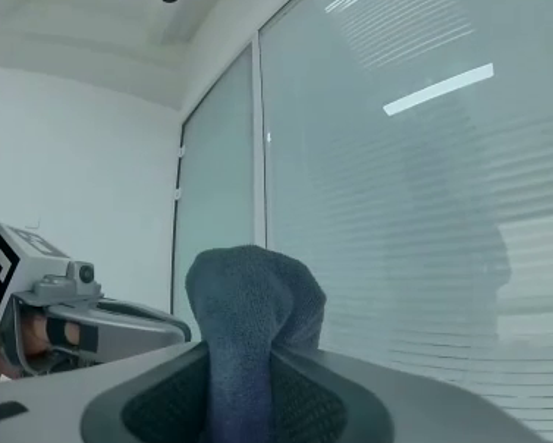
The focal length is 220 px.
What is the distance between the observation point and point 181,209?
4.498 feet

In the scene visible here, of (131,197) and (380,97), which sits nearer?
(380,97)

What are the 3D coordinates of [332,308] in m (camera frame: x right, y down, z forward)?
(0.144, 0.216, 0.534)

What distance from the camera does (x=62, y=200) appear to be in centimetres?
97.7

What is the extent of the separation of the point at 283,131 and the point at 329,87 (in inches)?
8.18

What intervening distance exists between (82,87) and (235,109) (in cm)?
129.4

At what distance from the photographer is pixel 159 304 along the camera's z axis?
128.6cm

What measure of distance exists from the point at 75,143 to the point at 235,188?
47.83 inches

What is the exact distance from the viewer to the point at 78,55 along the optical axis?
110.2 centimetres

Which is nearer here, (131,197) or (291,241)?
(291,241)

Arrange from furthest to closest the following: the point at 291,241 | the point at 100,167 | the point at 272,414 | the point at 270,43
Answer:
the point at 100,167 → the point at 270,43 → the point at 291,241 → the point at 272,414

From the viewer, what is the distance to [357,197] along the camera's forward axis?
532mm

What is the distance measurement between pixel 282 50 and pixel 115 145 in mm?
1234

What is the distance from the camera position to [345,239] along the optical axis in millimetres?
539

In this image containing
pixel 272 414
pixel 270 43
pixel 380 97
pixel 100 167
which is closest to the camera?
pixel 272 414

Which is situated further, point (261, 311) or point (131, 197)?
point (131, 197)

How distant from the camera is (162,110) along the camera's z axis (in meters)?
1.518

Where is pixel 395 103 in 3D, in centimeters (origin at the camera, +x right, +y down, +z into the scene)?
(28.7, -27.7, 47.5)

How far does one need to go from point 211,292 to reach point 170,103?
197.6 centimetres

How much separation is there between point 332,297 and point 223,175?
28.50 inches

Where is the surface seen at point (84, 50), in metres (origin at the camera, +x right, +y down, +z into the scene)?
(-1.484, -1.446, 1.134)

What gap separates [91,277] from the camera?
0.171m

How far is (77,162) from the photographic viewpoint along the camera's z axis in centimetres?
106.1
